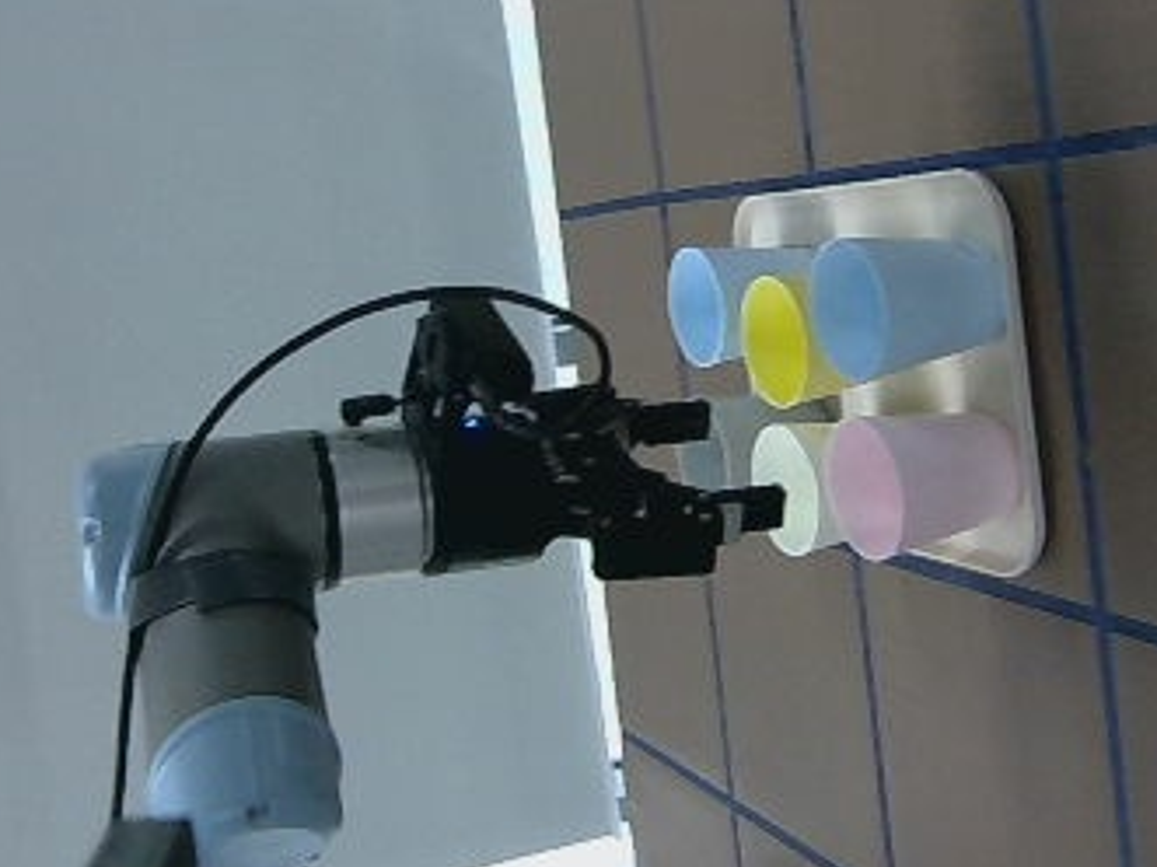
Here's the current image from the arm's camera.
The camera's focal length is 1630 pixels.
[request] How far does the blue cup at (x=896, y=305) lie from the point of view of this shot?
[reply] About 82.0cm from the camera.
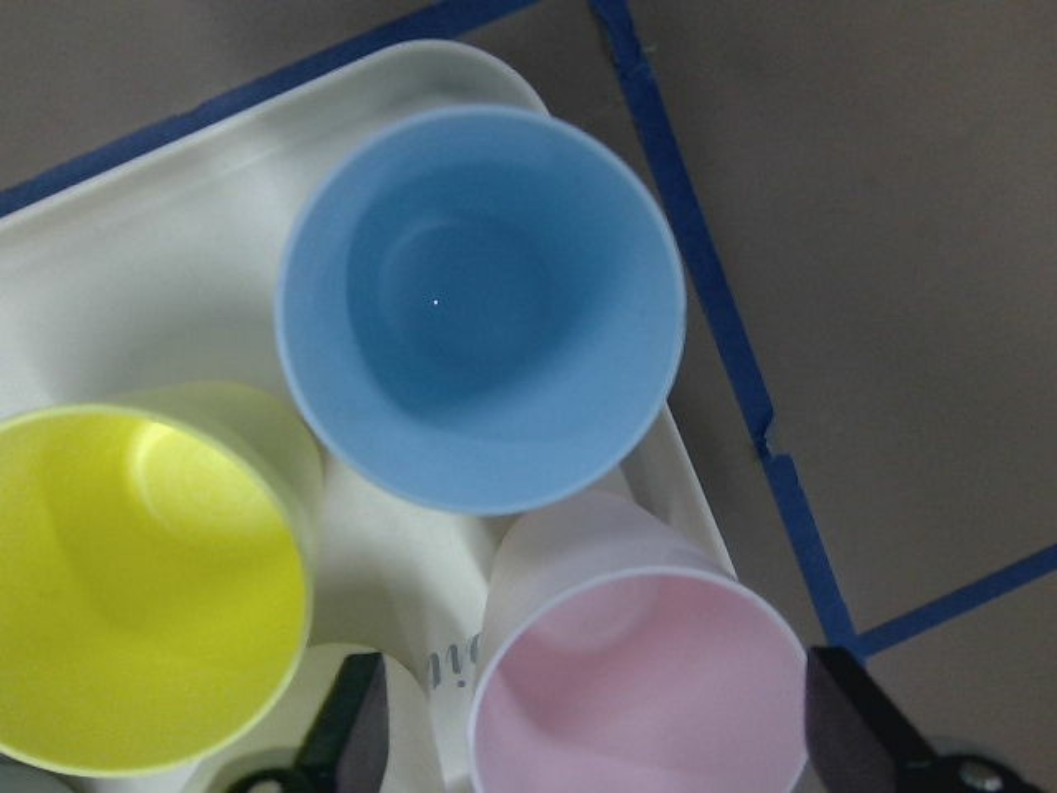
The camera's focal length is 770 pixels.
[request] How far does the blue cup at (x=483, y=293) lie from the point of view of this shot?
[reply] About 21.6cm from the camera.
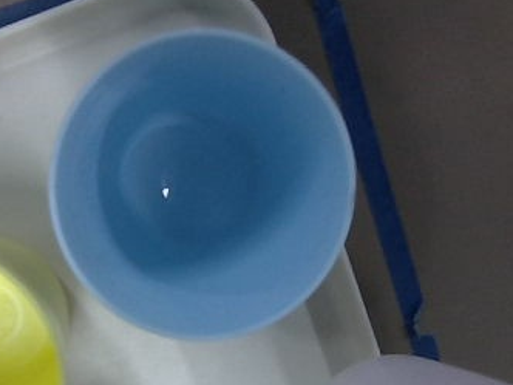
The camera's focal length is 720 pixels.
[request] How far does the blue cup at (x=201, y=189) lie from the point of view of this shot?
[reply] About 25.2cm from the camera.
